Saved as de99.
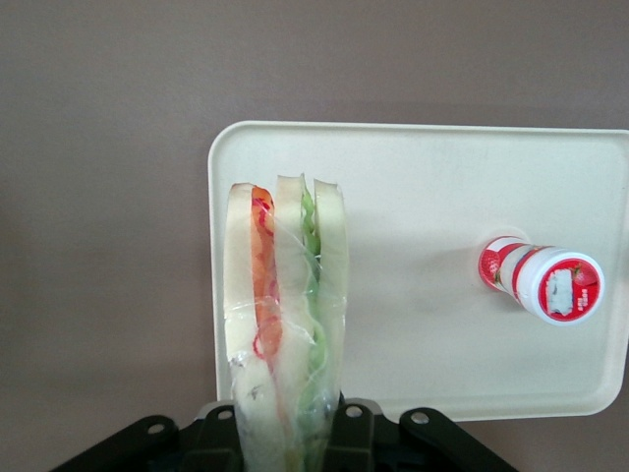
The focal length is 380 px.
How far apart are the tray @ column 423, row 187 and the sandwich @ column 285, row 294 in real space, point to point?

~24.2 centimetres

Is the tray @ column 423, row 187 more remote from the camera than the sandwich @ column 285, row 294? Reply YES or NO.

YES

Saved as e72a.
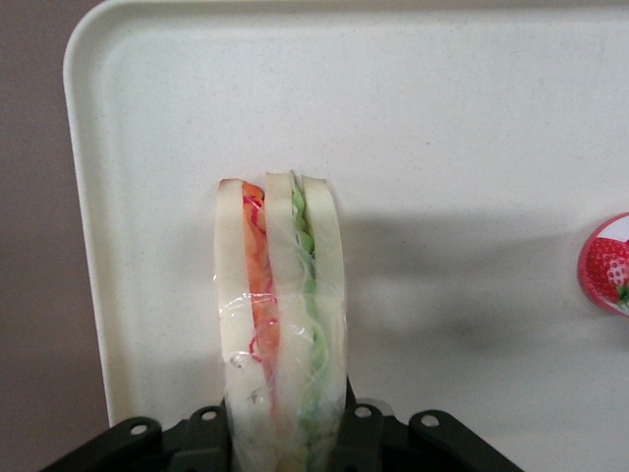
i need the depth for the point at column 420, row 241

~18.0 centimetres

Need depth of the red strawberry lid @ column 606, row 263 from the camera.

~17.0 centimetres

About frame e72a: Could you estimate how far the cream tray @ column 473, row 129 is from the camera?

~17.0 centimetres

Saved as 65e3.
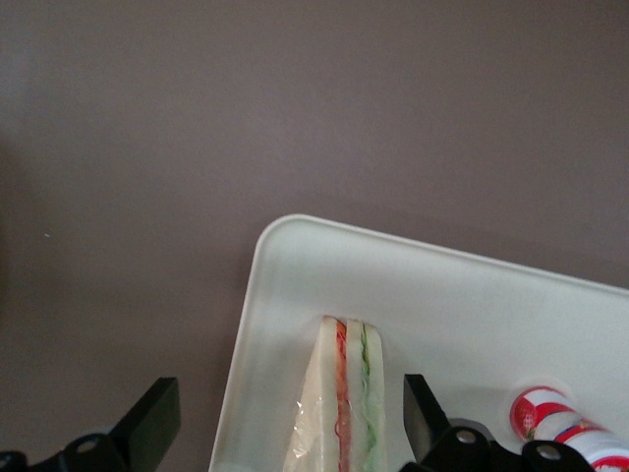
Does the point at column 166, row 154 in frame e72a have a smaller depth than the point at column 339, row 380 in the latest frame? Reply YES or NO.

YES

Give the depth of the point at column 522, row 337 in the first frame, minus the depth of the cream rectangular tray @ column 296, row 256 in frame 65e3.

5.3 centimetres

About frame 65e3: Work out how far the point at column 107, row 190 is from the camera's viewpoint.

~30.4 centimetres

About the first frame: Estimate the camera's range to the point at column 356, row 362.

~34.6 centimetres

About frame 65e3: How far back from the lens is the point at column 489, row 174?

~29.5 centimetres

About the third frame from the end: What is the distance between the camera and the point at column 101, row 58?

~29.2 centimetres

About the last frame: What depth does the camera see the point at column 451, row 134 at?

~29.3 centimetres

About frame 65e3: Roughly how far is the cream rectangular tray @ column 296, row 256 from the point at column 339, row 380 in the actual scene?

~9.7 centimetres

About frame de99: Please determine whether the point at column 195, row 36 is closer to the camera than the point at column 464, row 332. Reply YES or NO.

YES

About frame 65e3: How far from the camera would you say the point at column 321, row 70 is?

~29.1 centimetres

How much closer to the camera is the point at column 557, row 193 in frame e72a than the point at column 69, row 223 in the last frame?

13.3 centimetres

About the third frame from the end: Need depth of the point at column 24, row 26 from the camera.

~28.5 centimetres

